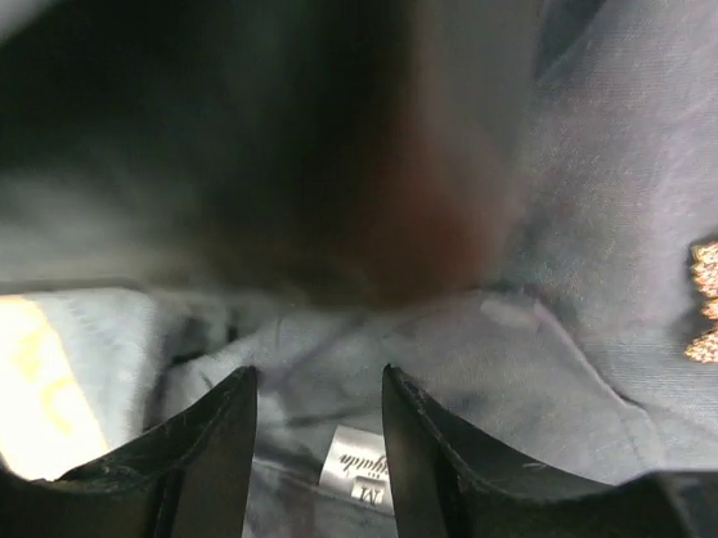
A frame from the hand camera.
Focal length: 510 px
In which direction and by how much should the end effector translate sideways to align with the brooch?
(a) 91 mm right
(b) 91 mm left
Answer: a
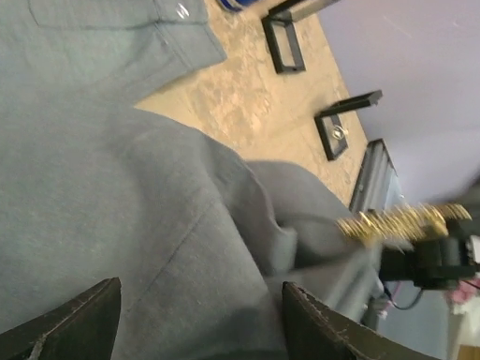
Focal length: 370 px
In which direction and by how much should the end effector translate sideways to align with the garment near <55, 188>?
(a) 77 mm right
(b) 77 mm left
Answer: b
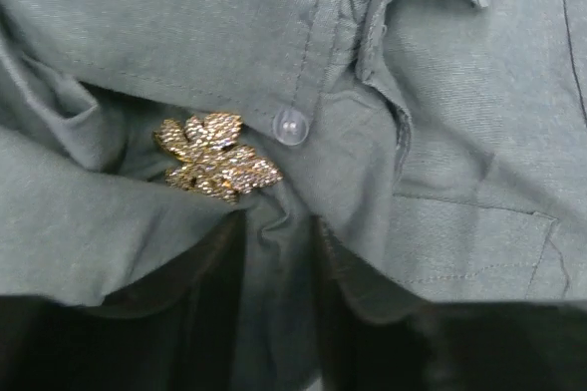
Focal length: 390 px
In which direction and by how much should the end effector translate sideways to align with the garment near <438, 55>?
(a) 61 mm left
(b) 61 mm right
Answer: b
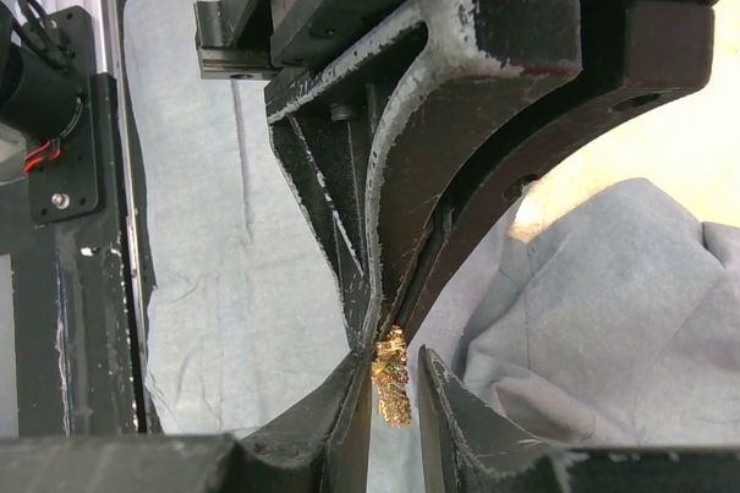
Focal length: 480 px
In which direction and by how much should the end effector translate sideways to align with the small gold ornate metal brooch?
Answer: 2 mm left
